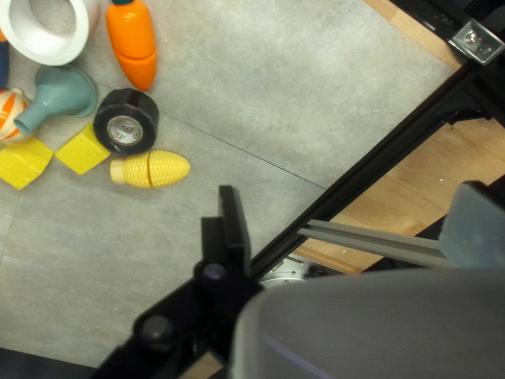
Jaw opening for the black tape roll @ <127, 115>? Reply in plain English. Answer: Probably around 0.054 metres.
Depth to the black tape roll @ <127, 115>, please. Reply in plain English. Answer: About 0.324 metres.
